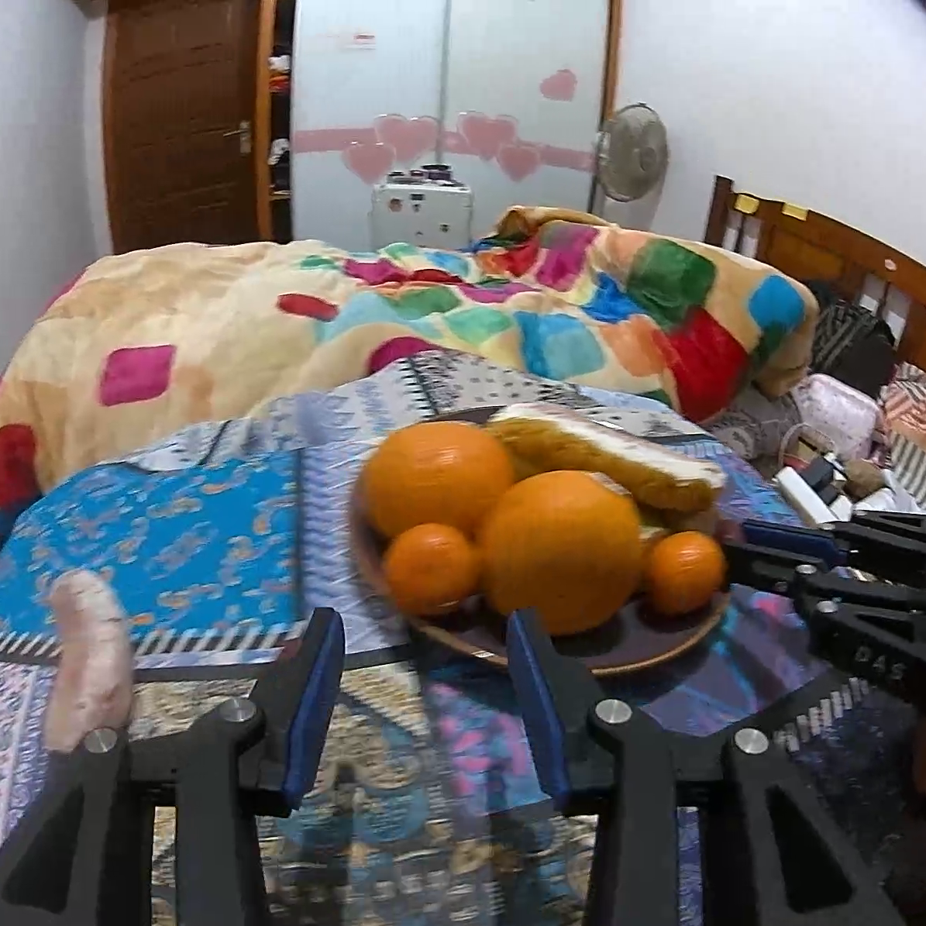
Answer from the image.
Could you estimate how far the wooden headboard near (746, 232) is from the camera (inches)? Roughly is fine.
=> 45 inches
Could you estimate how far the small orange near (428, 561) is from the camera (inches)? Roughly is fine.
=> 6 inches
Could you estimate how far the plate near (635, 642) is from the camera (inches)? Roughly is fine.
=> 7 inches
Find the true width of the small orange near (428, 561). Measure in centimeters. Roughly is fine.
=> 3 centimeters
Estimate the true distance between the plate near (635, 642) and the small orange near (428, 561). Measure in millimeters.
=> 91 millimeters
